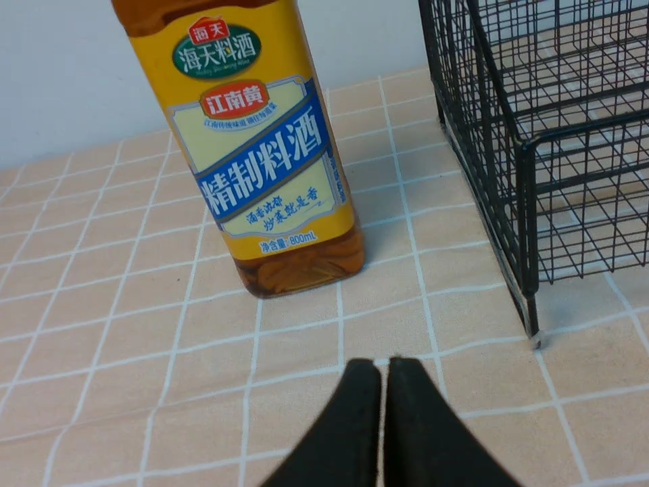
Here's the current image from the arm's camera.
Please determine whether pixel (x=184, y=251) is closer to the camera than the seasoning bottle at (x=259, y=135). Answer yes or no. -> No.
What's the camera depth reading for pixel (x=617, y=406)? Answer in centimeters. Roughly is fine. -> 28
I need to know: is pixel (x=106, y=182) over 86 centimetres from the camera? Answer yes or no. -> No.
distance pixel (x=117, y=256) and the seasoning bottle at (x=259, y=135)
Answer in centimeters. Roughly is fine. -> 20
